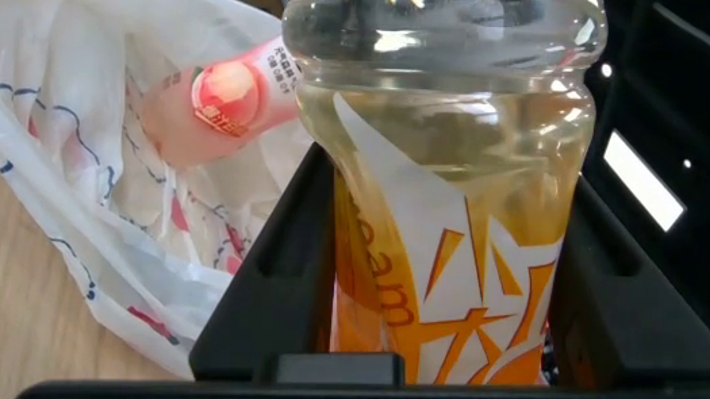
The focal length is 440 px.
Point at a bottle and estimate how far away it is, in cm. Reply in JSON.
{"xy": [227, 99], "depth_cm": 31.4}
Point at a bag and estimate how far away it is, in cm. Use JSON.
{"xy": [95, 19], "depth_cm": 27.2}
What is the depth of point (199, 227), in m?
0.326
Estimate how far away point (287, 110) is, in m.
0.328
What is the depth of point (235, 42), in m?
0.365
